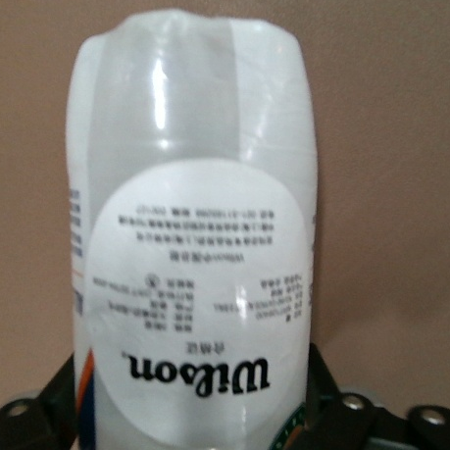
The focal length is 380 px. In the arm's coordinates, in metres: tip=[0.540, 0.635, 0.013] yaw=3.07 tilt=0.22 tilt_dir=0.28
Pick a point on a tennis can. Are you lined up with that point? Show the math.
Tennis can: pixel (191, 225)
Spot straight below the gripper: (204, 338)
Error right in the image ~ 0.015 m (as if seen from straight overhead; perspective puts the point's pixel left of the landing spot)
Error up in the image ~ 0.069 m
Image right, in the arm's axes = (cos(yaw), sin(yaw)) = (cos(3.07), sin(3.07)) = (-0.997, 0.072)
Image up, in the arm's axes = (-sin(yaw), cos(yaw)) = (-0.072, -0.997)
Move = error right * image right + error up * image up = 0.015 * (-0.997, 0.072) + 0.069 * (-0.072, -0.997) = (-0.020, -0.068) m
Target = tip + move = (0.540, 0.635) + (-0.020, -0.068) = (0.520, 0.567) m
Length of the move = sqrt((-0.020)**2 + (-0.068)**2) = 0.071 m
Lined up (within 0.02 m)? 0.071 >= 0.02, so no
